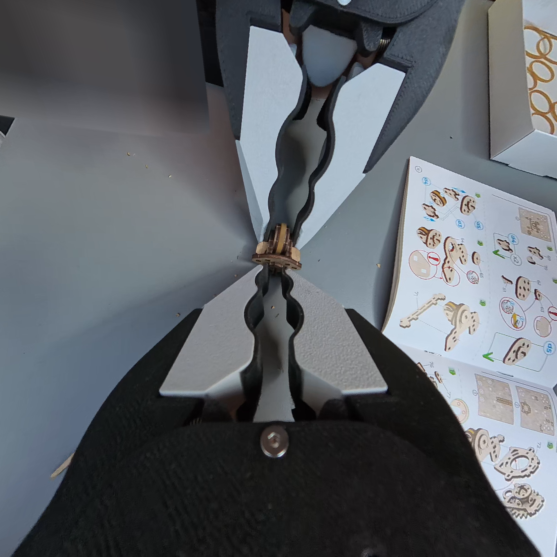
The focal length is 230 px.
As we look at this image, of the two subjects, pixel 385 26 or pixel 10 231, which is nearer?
pixel 385 26

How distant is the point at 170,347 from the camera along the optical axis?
0.253 ft

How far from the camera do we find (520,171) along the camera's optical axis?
214 mm

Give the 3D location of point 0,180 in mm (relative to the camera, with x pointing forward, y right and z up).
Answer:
(144, -172, 60)

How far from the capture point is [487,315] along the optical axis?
16.8cm

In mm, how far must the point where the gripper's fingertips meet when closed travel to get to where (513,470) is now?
212

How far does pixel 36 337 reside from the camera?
5.19 inches

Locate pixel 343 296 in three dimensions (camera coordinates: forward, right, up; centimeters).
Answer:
(16.6, 4.6, -1.2)

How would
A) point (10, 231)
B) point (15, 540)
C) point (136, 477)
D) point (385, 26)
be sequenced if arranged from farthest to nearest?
point (10, 231) → point (15, 540) → point (385, 26) → point (136, 477)

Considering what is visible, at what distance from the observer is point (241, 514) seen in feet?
0.134

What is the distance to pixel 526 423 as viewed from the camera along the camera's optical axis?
16.1cm

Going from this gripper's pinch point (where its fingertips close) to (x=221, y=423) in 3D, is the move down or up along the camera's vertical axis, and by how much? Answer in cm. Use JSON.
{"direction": "down", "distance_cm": 4.6}

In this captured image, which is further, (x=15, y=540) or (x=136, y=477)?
(x=15, y=540)

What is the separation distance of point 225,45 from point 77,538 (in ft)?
0.495

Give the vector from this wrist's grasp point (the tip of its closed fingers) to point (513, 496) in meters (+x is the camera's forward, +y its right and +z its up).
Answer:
(0.000, 0.156, -0.156)

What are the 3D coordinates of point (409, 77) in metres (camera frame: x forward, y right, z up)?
(0.098, 0.055, 0.085)

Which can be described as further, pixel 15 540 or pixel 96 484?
pixel 15 540

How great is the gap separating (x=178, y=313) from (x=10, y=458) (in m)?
0.106

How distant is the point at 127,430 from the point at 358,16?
154mm

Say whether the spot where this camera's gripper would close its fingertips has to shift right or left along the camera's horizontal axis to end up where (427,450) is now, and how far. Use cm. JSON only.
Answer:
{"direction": "right", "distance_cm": 3.5}

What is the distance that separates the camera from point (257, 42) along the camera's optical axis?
0.096m

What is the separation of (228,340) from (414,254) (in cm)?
15.2

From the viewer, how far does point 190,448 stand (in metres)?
0.049

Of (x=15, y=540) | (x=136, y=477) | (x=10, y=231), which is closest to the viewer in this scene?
(x=136, y=477)

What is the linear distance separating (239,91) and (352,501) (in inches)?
5.60

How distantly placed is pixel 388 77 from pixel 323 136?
0.310 feet

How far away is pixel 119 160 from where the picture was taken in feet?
0.520
